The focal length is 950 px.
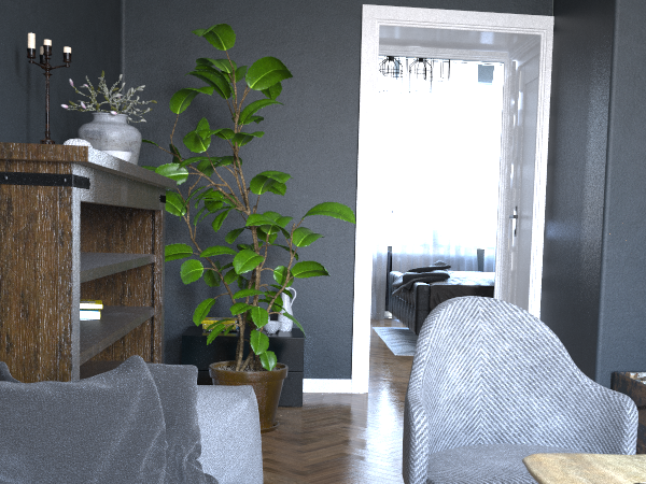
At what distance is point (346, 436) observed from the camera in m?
4.49

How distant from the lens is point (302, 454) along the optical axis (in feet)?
13.5

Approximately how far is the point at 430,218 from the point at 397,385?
4468 millimetres

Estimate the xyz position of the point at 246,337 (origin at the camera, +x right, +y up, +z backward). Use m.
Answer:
(-0.41, -0.51, -5.16)

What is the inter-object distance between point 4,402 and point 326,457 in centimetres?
258

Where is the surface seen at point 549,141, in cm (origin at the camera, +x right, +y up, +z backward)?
(135, 60, -566)

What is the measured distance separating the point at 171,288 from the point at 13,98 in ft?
7.62

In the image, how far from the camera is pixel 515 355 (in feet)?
8.58

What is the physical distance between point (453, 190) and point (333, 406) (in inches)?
213

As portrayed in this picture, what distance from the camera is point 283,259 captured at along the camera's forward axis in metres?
5.69

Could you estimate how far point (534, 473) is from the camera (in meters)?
1.75

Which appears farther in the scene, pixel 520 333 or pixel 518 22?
pixel 518 22

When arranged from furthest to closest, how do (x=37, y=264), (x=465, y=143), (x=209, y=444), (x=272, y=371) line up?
(x=465, y=143) > (x=272, y=371) > (x=37, y=264) > (x=209, y=444)

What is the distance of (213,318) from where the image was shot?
5.42 metres

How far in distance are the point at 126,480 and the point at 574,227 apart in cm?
381

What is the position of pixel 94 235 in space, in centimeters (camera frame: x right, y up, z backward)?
(-99, 3, -426)

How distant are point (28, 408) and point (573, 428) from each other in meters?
1.50

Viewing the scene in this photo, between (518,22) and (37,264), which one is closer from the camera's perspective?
(37,264)

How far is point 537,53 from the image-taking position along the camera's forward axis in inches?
238

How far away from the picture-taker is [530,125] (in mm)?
6265

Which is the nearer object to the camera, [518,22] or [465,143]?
[518,22]

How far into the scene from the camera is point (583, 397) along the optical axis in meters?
2.54

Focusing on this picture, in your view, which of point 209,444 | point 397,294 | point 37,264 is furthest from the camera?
point 397,294
